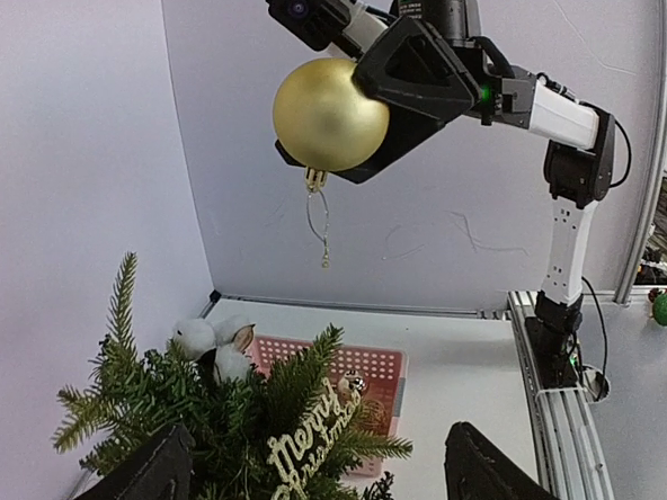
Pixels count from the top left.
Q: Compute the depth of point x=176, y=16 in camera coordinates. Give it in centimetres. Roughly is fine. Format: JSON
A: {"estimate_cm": 66}
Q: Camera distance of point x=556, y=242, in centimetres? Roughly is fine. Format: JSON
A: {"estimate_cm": 54}
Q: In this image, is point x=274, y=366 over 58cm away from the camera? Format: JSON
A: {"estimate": false}
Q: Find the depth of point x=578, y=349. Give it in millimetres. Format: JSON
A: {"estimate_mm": 628}
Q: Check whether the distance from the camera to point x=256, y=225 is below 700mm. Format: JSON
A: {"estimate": false}
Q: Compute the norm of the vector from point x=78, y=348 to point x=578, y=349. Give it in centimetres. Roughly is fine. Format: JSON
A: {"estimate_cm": 91}
